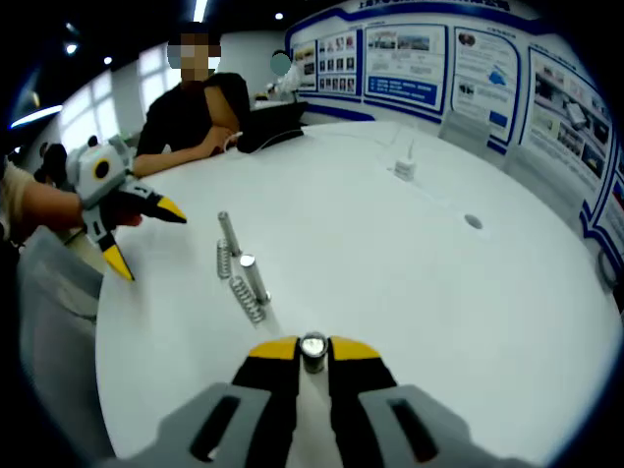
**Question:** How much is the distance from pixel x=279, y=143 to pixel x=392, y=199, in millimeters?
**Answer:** 405 mm.

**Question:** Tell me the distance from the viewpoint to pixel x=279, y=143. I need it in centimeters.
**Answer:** 57.4 cm.

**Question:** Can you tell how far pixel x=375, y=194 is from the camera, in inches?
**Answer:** 13.0 in.

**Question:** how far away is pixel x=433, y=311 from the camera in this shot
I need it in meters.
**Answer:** 0.169 m.

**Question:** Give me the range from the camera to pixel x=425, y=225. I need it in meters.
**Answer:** 0.268 m.

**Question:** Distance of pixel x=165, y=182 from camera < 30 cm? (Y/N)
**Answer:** N.

